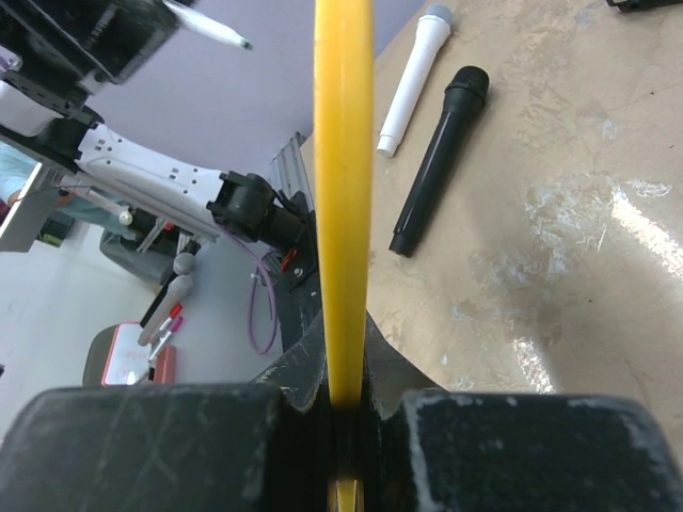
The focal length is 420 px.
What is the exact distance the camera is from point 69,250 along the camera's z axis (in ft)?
8.72

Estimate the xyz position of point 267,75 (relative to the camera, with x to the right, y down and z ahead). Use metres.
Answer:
(-0.154, -0.349, 0.778)

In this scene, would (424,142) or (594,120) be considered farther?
(424,142)

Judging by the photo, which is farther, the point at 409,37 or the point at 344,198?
the point at 409,37

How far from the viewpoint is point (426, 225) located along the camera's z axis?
48.6cm

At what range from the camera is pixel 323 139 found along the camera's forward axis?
5.8 cm

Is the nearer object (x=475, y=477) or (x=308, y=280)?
(x=475, y=477)

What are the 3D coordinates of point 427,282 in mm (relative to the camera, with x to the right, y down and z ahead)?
(83, 21, 450)

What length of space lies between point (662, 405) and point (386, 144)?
429 mm

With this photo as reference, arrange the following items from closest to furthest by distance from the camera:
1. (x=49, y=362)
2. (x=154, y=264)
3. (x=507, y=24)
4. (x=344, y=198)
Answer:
1. (x=344, y=198)
2. (x=507, y=24)
3. (x=154, y=264)
4. (x=49, y=362)

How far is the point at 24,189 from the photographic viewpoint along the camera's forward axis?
100.4 centimetres

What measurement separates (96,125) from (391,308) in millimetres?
457

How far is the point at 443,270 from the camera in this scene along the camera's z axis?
1.446 ft

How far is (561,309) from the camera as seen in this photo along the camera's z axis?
333mm

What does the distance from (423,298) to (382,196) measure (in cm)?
18.1

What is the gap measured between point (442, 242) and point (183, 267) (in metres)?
0.70

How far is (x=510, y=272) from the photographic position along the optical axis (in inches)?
15.00

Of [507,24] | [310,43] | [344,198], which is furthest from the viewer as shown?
[310,43]

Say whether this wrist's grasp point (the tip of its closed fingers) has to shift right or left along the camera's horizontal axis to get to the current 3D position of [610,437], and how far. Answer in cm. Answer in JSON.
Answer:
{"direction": "right", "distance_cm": 2.1}

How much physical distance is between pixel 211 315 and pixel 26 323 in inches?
84.18

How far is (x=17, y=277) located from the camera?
93.90 inches

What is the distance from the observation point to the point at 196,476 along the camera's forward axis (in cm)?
3.0

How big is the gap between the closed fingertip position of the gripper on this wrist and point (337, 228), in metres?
0.09

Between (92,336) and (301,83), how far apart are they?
7.657 ft

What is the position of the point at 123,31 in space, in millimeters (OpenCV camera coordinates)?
(-117, -119, 214)

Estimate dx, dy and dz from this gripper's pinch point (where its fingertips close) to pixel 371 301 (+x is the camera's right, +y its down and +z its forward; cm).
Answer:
(2.7, 2.8, 35.3)

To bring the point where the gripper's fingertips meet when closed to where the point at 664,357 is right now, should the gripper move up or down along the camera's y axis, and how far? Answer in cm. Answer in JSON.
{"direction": "down", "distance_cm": 4.4}
